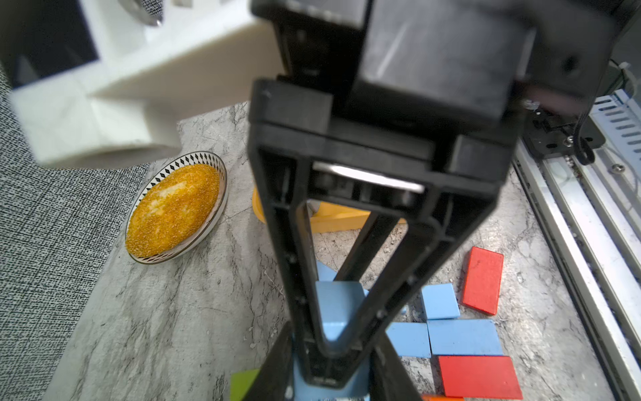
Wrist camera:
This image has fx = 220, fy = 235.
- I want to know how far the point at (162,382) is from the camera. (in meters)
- 0.281 meters
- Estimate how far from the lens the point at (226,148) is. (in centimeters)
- 44.7 centimeters
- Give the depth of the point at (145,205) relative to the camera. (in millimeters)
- 334 millimeters
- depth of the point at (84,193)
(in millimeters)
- 432 millimeters
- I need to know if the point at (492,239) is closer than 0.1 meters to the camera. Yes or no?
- no
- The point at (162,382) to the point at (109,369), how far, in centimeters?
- 9.8 centimeters
